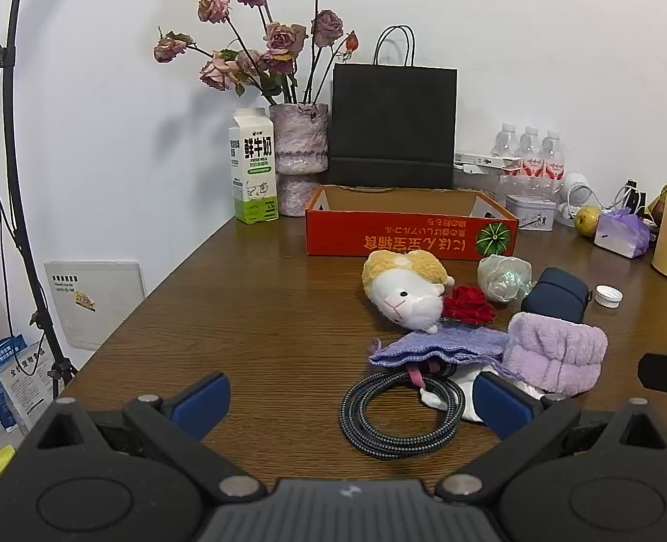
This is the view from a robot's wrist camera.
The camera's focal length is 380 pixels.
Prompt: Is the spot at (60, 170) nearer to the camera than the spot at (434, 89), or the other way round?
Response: the spot at (434, 89)

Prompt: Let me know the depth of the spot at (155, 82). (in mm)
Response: 812 mm

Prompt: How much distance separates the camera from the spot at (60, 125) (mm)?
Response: 855 mm

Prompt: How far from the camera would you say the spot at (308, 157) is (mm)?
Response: 750 mm

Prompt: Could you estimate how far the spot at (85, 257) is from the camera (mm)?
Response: 1010 mm

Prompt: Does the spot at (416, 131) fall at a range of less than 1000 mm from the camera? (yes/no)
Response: yes

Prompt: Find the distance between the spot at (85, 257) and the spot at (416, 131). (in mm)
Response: 1012 mm

